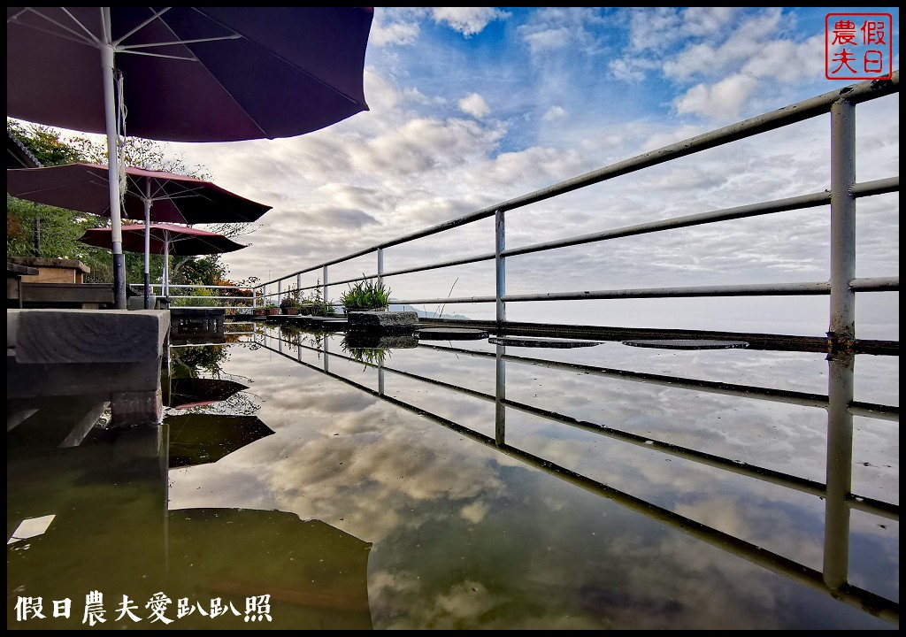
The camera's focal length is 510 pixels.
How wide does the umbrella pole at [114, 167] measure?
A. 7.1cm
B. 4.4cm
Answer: B
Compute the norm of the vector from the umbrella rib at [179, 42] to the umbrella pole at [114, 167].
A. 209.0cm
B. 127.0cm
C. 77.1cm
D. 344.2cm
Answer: C
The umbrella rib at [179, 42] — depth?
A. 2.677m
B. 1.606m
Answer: A
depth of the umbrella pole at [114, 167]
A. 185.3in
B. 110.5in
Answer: B
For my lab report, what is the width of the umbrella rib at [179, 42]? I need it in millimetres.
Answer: 19mm.
